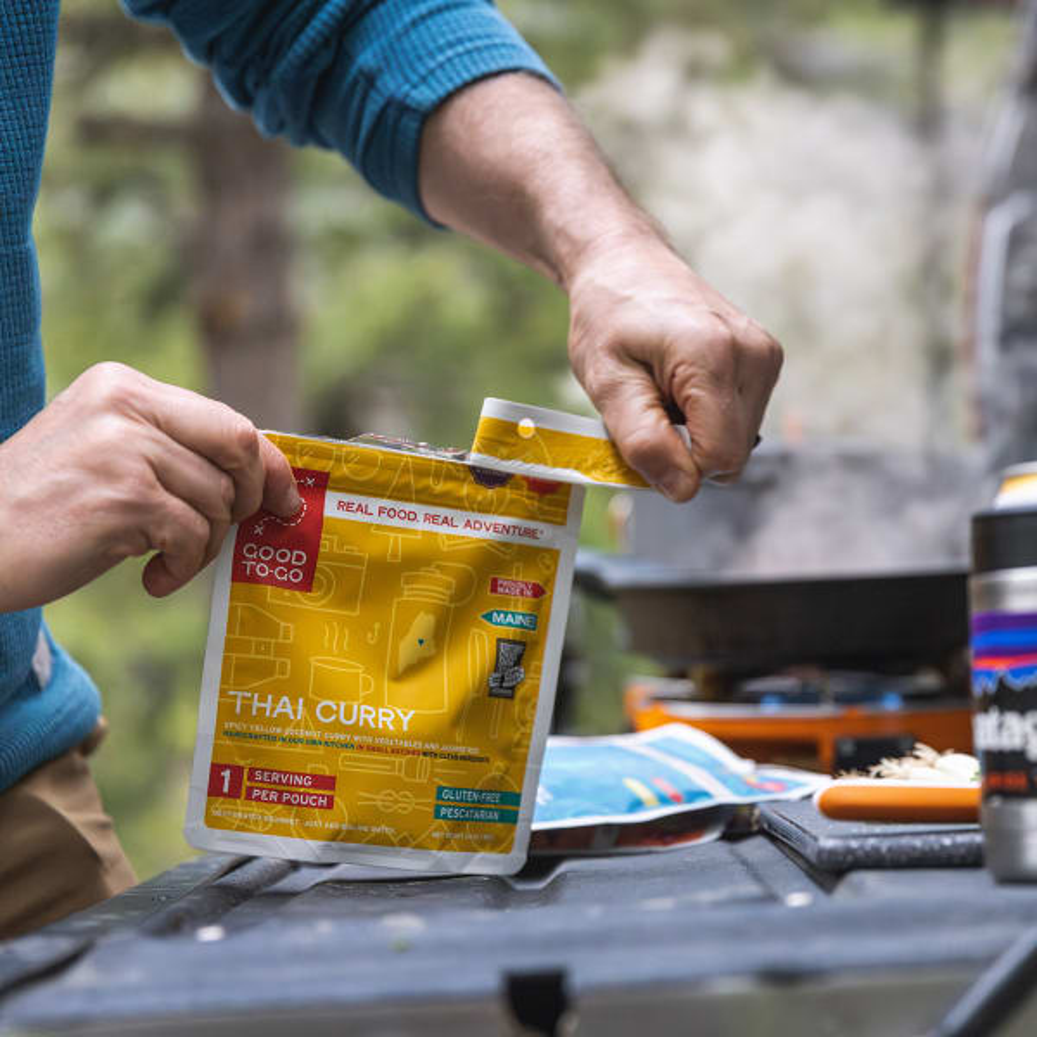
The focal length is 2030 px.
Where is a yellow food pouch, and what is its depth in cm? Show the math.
Location: (389, 654)
Opposite edges: (289, 858), (514, 405)
Apparent size = √((514 − 289)² + (858 − 405)²) = 506 px
Actual size ≈ 23.2 cm
Depth = focal length × actual size / apparent size = 2030 × 23.2 / 506 = 93.1 cm
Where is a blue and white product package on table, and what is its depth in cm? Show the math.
Location: (654, 780)
Opposite edges: (540, 783), (827, 776)
Apparent size = √((827 − 540)² + (783 − 776)²) = 287 px
Actual size ≈ 14.9 cm
Depth = focal length × actual size / apparent size = 2030 × 14.9 / 287 = 105.4 cm
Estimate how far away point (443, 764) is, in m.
0.94
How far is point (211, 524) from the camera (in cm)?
90.9
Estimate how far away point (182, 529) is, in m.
0.89
